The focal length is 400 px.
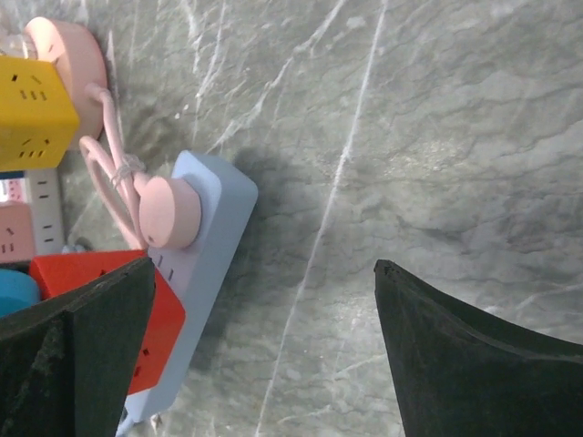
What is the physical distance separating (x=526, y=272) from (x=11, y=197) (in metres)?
0.425

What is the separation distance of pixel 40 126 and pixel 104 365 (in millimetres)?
217

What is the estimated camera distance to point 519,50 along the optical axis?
0.465 feet

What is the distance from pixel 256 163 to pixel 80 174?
209mm

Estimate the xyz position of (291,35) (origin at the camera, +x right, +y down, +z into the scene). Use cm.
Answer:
(0.0, -9.1, 19.6)

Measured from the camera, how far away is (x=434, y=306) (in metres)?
0.096

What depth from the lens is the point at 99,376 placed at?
0.340 ft

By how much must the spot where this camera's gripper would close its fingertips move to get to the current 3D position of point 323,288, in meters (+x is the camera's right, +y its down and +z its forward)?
(0.027, 0.018, 0.058)

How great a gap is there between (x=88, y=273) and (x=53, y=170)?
22.7cm

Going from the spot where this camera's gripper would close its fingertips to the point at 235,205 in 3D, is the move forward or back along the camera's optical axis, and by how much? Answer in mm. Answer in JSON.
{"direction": "forward", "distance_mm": 50}

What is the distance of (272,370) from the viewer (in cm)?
23.9

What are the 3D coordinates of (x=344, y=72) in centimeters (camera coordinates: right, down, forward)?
(2.4, -6.7, 18.3)

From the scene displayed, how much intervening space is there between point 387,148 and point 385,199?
0.075ft

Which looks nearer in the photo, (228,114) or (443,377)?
(443,377)

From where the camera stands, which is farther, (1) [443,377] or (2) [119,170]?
(2) [119,170]

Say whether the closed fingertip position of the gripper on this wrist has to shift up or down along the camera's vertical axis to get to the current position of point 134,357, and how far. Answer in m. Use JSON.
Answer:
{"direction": "down", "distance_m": 0.028}

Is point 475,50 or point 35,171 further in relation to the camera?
point 35,171

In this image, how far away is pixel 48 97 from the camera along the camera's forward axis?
0.266 metres

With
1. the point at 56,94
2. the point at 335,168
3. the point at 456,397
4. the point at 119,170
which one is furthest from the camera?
the point at 56,94

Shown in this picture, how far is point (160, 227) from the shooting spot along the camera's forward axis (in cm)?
19.2

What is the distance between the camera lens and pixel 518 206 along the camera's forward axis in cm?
14.9

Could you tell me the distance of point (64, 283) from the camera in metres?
0.181

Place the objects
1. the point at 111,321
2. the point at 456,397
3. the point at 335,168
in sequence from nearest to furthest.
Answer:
the point at 456,397 < the point at 111,321 < the point at 335,168

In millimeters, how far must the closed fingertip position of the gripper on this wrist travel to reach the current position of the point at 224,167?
74

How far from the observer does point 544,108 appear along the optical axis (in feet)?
0.460

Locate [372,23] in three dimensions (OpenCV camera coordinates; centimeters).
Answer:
(3.5, -8.5, 17.1)

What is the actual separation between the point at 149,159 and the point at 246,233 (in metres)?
0.102
